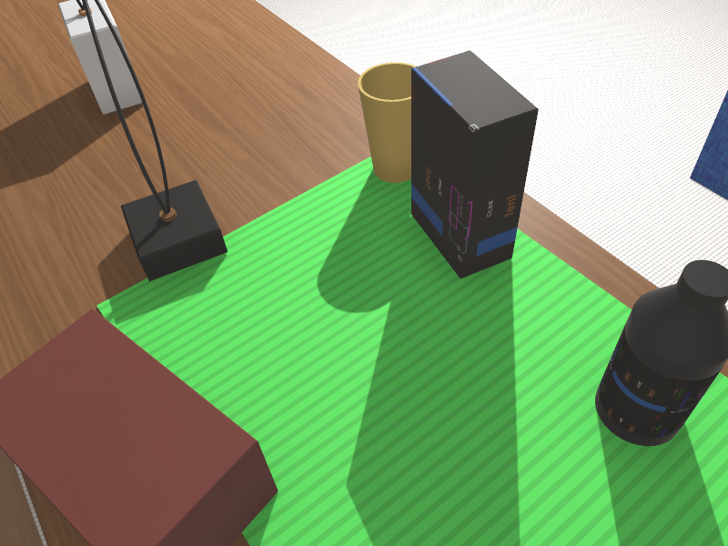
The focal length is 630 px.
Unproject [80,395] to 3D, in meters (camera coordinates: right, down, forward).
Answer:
(-0.201, 0.087, 0.444)

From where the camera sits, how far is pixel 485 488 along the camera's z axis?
47.0cm

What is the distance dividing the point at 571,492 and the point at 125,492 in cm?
31.3

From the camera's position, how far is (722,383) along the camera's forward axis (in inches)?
20.30

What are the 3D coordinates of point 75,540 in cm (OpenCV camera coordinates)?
(-21.4, 19.9, 46.4)

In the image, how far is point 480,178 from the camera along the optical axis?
51.5cm

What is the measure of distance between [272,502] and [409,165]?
15.01 inches

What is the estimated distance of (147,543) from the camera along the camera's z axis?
0.373 meters

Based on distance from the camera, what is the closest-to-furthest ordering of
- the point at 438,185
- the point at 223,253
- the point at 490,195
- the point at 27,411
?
the point at 27,411
the point at 490,195
the point at 438,185
the point at 223,253

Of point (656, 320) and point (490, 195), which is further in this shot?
point (490, 195)

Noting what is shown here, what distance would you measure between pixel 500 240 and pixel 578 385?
0.150m

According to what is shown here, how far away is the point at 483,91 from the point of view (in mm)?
507

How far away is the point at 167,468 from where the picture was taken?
1.325 ft

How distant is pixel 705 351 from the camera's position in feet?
1.300

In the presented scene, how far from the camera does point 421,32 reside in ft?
7.266

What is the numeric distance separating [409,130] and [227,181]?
0.224 metres

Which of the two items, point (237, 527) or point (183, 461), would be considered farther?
point (237, 527)
